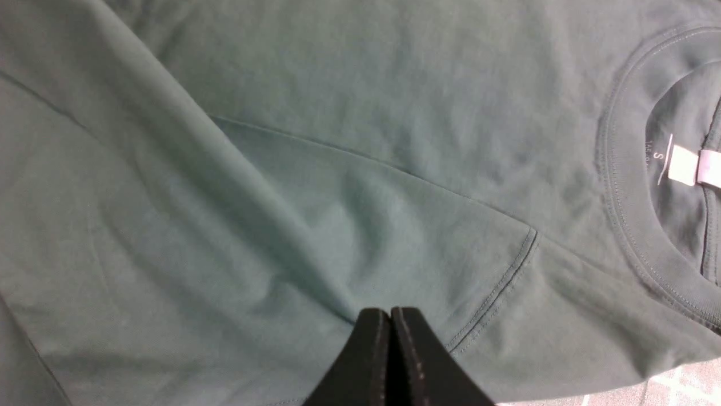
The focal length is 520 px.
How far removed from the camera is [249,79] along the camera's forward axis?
273 mm

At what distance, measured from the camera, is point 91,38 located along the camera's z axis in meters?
0.263

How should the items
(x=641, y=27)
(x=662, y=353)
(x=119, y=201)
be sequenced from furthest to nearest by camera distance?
(x=641, y=27) → (x=662, y=353) → (x=119, y=201)

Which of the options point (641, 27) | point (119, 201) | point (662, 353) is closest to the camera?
point (119, 201)

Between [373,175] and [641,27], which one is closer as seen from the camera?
[373,175]

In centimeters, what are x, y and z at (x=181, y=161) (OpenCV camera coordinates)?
(-8.9, -2.0, 26.0)

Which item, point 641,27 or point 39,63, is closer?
point 39,63

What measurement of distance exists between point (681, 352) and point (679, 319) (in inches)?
0.69

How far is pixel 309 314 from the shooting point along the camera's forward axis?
10.14 inches

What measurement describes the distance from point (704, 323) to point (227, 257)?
0.264 metres

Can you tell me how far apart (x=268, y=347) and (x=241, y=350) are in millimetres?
13

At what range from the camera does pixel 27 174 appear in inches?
9.89

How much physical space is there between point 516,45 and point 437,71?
50 mm

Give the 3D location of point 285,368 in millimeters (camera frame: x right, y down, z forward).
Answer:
(-37, 81, 254)

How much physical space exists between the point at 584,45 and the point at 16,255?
31.9 cm

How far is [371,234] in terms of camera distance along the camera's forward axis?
0.883 ft

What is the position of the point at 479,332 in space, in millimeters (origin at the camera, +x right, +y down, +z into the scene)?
(62, 68, 269)

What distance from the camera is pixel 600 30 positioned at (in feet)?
1.002

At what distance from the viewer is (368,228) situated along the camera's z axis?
0.270 m

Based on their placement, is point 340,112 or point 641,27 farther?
point 641,27

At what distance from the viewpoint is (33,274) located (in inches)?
9.67

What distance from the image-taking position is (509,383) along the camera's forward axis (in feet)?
0.871

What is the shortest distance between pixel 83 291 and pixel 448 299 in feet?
0.584
